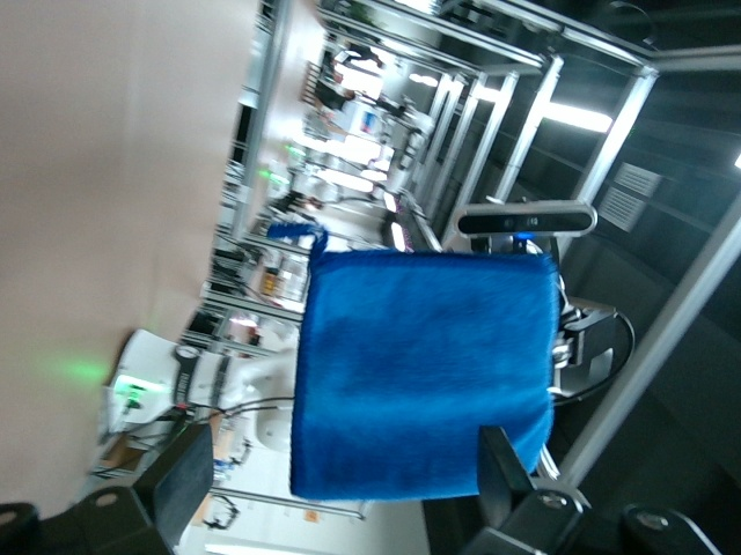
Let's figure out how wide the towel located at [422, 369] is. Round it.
11 centimetres

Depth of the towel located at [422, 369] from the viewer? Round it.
19 centimetres

